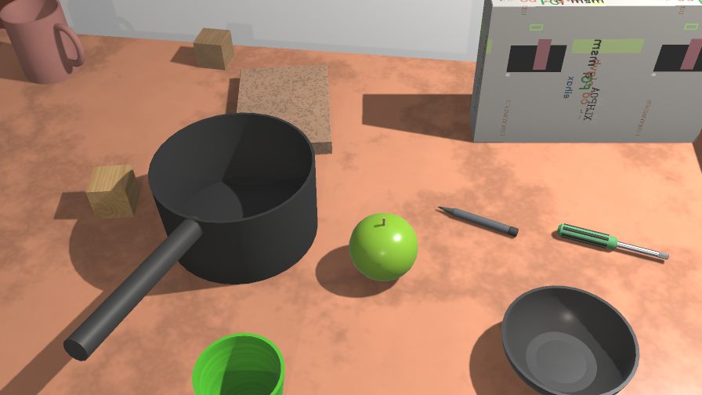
Q: please estimate depth for the cube near (113, 191)
(a) 148.1 cm
(b) 73.7 cm
A: b
Q: How far does the screwdriver near (602, 240) lie from the point of view of this shot?
(a) 71.0 cm
(b) 15.6 cm
(c) 151.6 cm
(d) 33.3 cm
A: a
Q: How far away from the viewer does the bowl near (569, 342) sit?
(a) 37.3 cm
(b) 63.0 cm
A: b
Q: Given the box near (291, 99) and the spot at (228, 379), return the one farther from the camera.
(a) the spot at (228, 379)
(b) the box near (291, 99)
A: b
Q: Work out whether the spot at (631, 114) or the spot at (159, 251) is the more distant one.
(a) the spot at (159, 251)
(b) the spot at (631, 114)
A: b
Q: Depth reading at the spot at (220, 132)?
(a) 75.6 cm
(b) 134.0 cm
A: a
Q: Which is farther out, the spot at (34, 41) or the spot at (650, 309)?
(a) the spot at (650, 309)
(b) the spot at (34, 41)
A: b
Q: What's the spatial distance between the spot at (220, 132) and the bowl near (569, 342)?
(a) 26.8 cm
(b) 68.7 cm
(c) 42.9 cm
A: c
